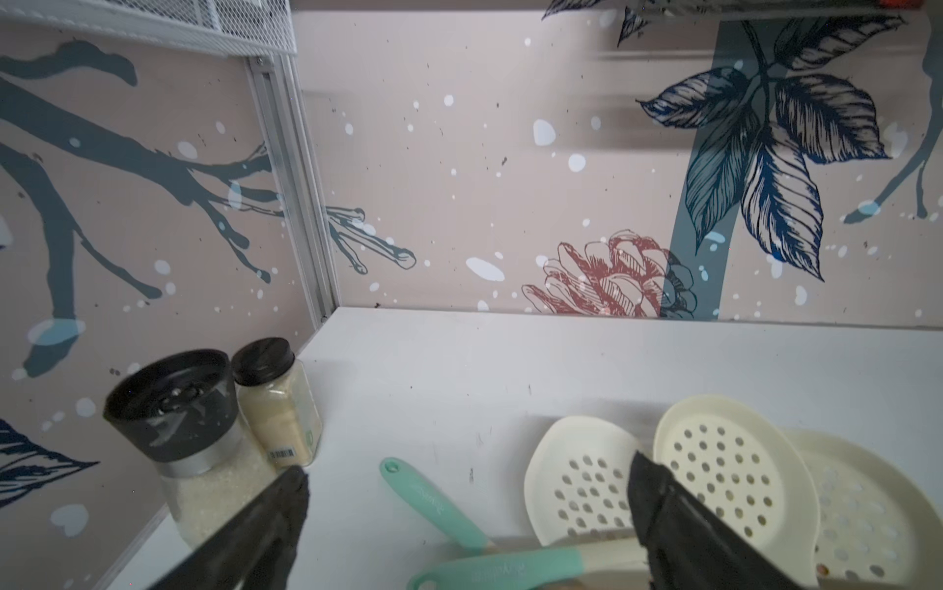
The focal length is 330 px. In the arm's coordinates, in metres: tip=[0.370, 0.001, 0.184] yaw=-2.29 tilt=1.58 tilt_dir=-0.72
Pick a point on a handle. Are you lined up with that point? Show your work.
Handle: pixel (410, 486)
Spot straight below the gripper: below the picture
Offset right in the picture: about -0.050 m
Offset up in the picture: about 0.113 m
Picture right, in the arm's axes = (cos(yaw), sin(yaw)) = (cos(-2.29), sin(-2.29)) = (-0.659, -0.752)
Picture up, in the arm's axes = (-sin(yaw), cos(yaw)) = (0.752, -0.659)
Move = offset right * picture right + offset up * picture up = -0.050 * (-0.659, -0.752) + 0.113 * (0.752, -0.659) = (0.118, -0.037) m
Goal = tip + move = (0.370, 0.001) + (0.118, -0.037) = (0.488, -0.036) m
Length of the move = sqrt(0.118^2 + (-0.037)^2) = 0.124 m
Lined up (within 0.02 m)? 0.124 >= 0.02, so no
